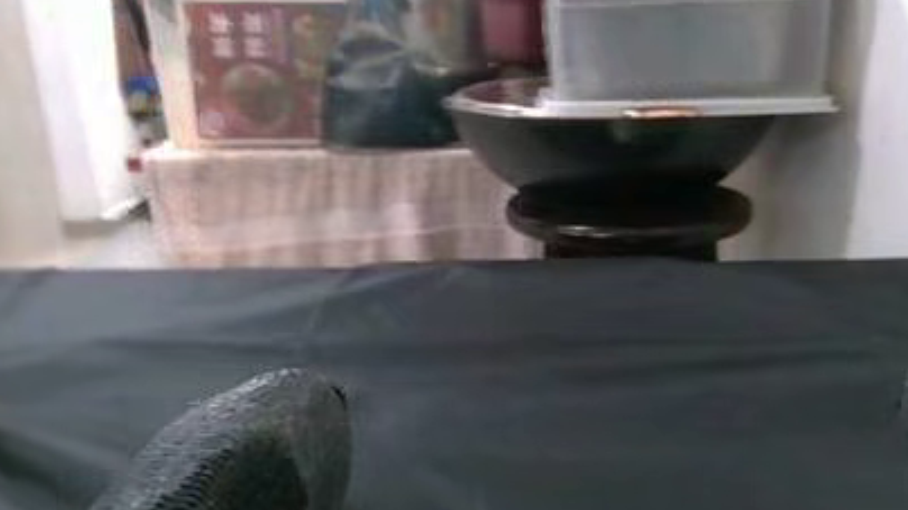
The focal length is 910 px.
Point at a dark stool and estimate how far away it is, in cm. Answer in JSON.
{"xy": [677, 223], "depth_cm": 87.4}
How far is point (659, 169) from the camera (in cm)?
87.8
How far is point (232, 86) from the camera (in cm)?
117.1
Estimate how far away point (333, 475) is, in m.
0.095
